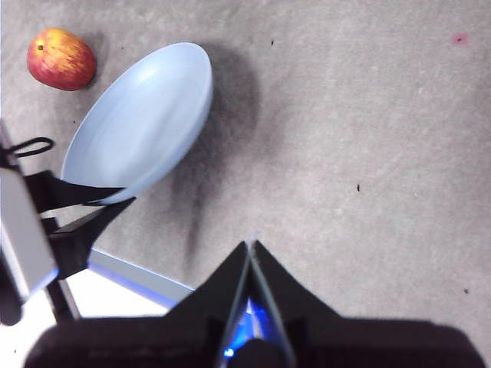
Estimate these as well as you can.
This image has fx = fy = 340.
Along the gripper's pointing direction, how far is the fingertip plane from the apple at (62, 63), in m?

approx. 0.325 m

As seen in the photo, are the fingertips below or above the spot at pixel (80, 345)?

above

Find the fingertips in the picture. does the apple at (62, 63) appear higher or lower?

higher

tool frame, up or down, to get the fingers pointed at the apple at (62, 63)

up

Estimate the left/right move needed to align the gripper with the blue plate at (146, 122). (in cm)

left: 11.2 cm

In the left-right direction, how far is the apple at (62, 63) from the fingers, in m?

left: 0.226 m

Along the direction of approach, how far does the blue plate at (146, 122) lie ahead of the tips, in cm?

approx. 25.4 cm

